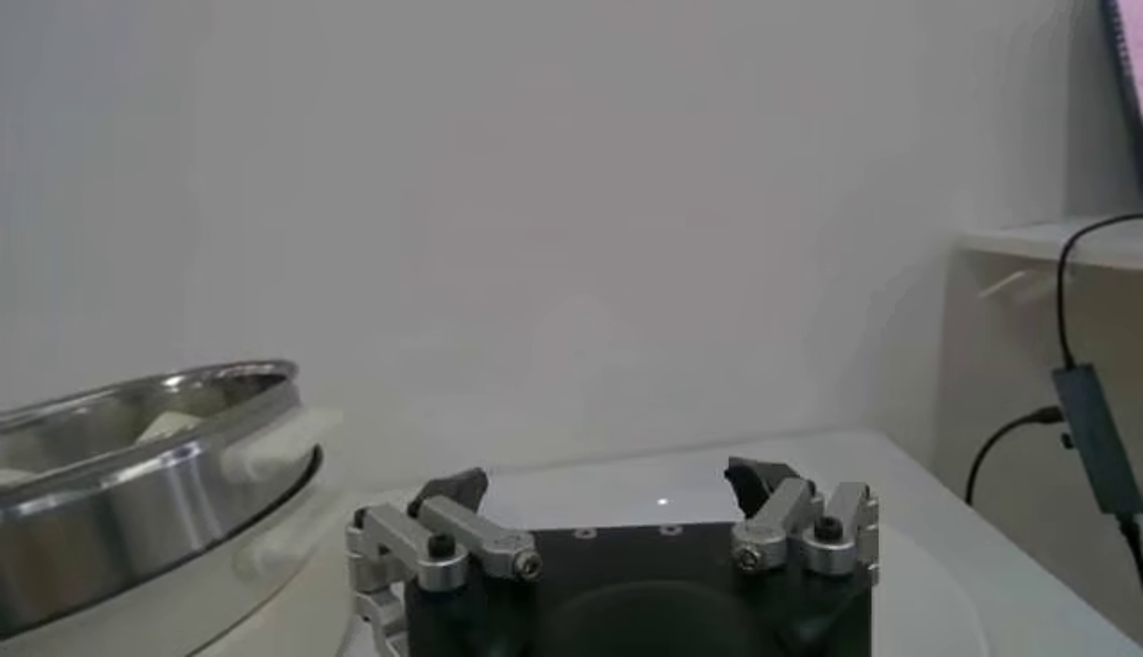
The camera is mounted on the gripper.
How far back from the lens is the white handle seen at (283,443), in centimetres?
38.6 cm or so.
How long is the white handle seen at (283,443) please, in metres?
Best guess, 0.094 m.
